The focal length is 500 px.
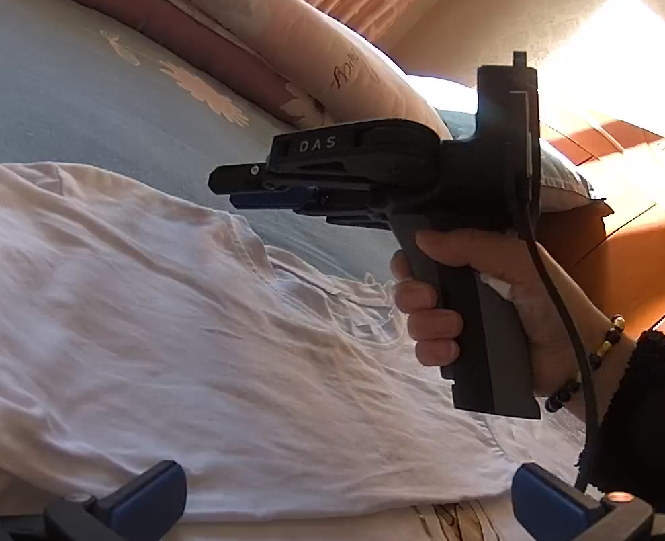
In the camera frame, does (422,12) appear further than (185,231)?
Yes

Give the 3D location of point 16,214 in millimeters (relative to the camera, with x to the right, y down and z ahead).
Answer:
(-133, -29, 181)

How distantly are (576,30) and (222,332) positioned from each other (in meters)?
1.979

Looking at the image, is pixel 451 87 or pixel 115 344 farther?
pixel 451 87

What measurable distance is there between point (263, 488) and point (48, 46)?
0.437m

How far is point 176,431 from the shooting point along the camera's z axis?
164 millimetres

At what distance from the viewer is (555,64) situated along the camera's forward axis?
1644mm

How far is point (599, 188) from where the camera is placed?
1204mm

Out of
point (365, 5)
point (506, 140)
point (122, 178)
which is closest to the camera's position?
point (506, 140)

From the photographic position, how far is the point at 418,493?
238 mm

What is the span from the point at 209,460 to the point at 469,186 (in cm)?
17.0

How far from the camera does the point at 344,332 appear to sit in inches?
13.22

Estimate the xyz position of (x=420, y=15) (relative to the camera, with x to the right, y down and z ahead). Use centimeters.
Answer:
(44.0, -135.0, 235.8)

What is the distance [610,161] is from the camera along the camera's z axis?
1242 mm

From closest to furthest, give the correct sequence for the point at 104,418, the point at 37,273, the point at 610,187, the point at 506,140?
the point at 104,418 → the point at 37,273 → the point at 506,140 → the point at 610,187

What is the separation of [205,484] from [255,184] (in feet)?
0.591

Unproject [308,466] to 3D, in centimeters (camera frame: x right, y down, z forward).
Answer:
(-1.1, 8.2, 20.1)

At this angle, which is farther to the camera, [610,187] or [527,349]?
[610,187]

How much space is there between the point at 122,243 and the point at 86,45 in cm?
36.9

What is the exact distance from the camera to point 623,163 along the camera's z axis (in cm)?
121.5

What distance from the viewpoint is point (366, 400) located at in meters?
0.282

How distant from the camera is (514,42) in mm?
1849

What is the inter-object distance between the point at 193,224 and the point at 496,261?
0.596 ft
